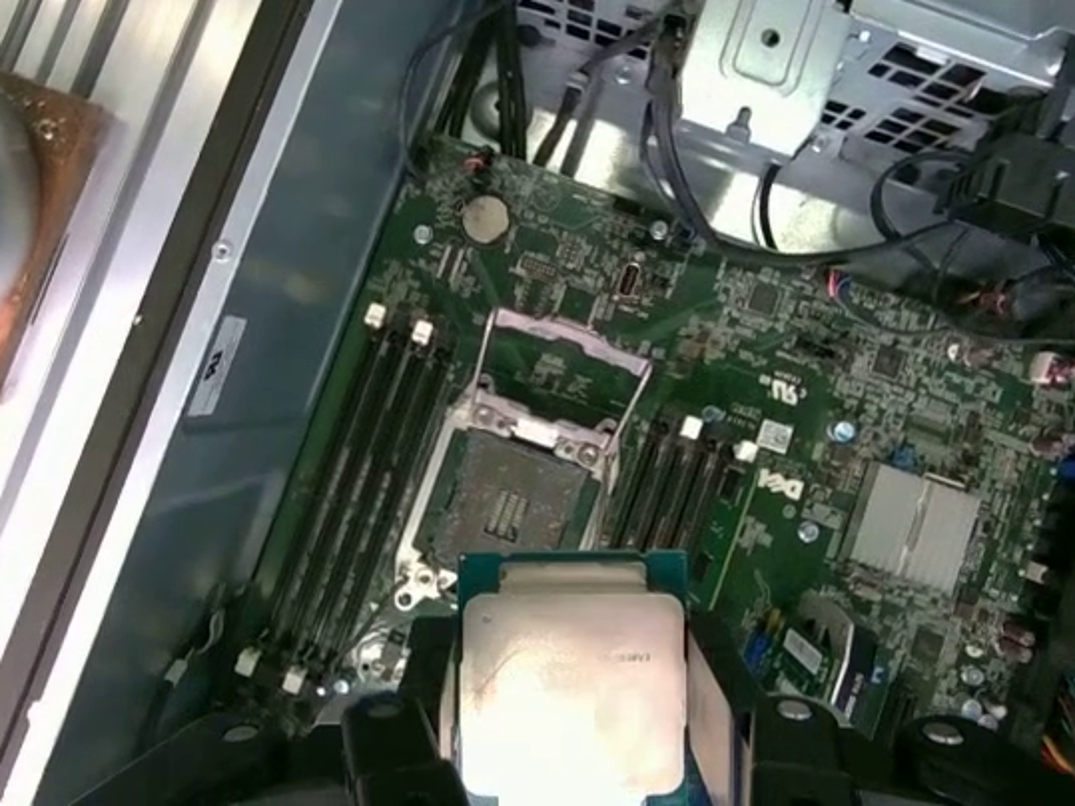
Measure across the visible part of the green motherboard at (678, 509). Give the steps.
Physical size ≈ 30.1 cm
Edges: (327, 384), (1015, 630)
Size in pixels = √((1015 − 327)² + (630 − 384)²) = 731 px
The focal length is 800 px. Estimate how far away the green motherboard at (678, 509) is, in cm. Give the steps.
Distance from the camera = focal length × physical size ÷ size in pixels = 800 × 30.1 ÷ 731 = 32.9 cm
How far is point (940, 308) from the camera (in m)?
0.333
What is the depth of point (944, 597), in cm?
32.3
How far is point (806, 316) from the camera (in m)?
0.335
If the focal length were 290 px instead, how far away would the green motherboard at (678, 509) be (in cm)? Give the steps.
Distance from the camera = focal length × physical size ÷ size in pixels = 290 × 30.1 ÷ 731 = 11.9 cm
